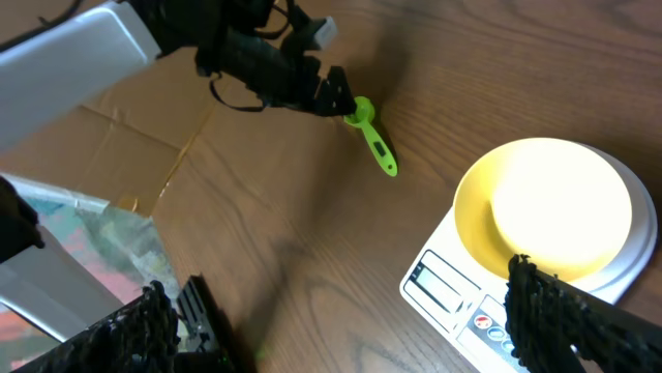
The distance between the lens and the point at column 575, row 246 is 26.5 centimeters.
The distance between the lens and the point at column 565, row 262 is 26.6 centimeters.
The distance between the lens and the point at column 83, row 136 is 75.7 centimeters.
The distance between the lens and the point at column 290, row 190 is 57.6 centimeters.
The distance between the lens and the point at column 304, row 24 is 44.0 centimeters.
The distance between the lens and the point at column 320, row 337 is 43.9 centimeters.
